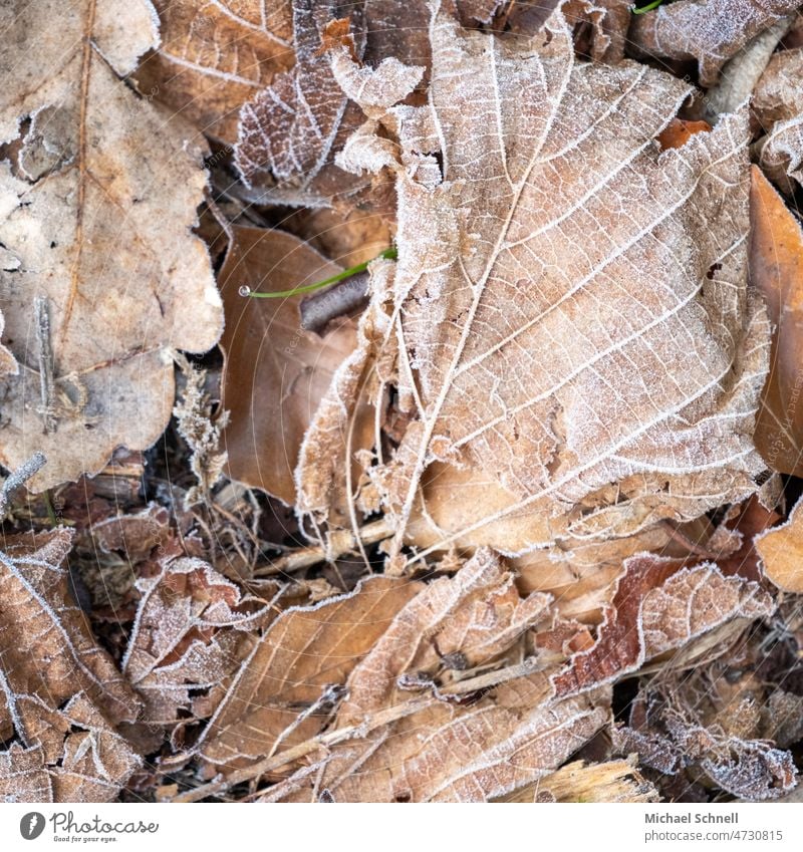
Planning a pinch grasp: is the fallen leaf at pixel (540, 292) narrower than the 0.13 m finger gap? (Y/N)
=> Y
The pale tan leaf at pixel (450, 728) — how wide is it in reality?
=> 0.04 m
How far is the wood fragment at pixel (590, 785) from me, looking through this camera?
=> 0.21 m
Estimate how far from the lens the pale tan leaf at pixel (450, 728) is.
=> 0.21 m
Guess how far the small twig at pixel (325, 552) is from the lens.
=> 0.21 m
